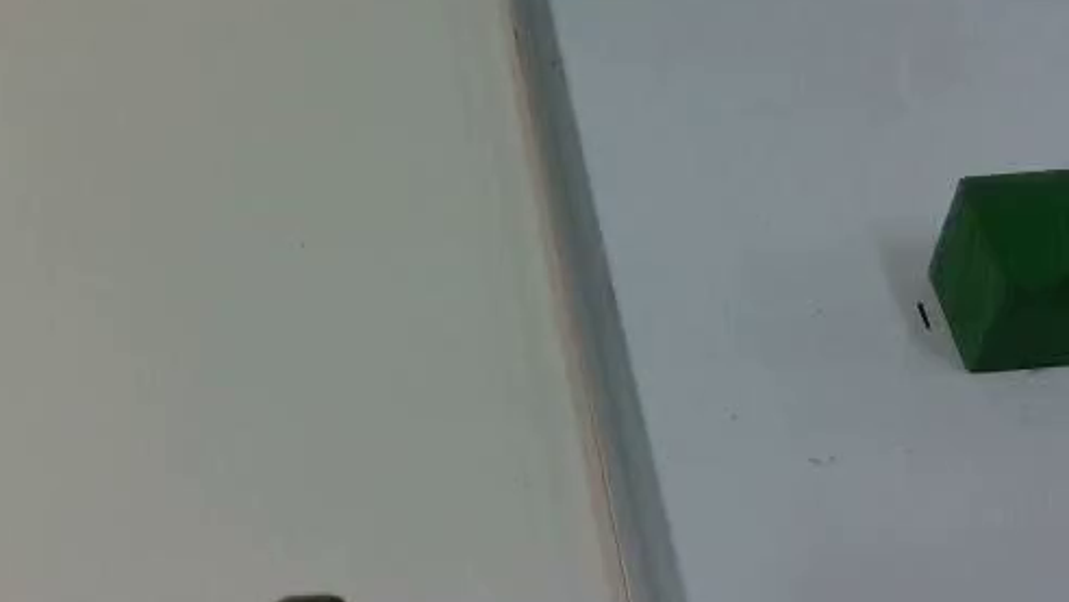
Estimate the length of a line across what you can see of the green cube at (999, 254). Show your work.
Physical size ≈ 6.6 cm
Edges: (999, 177), (999, 370)
Size in pixels = 370 - 177 = 193 px
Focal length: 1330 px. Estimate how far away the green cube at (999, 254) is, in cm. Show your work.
Depth = focal length · physical size / size in pixels = 1330 · 6.6 / 193 = 45.5 cm
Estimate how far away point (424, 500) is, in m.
0.446
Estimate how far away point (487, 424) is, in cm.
46.5
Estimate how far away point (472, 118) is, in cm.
57.2
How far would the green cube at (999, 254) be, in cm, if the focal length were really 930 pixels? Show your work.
Depth = focal length · physical size / size in pixels = 930 · 6.6 / 193 = 31.8 cm
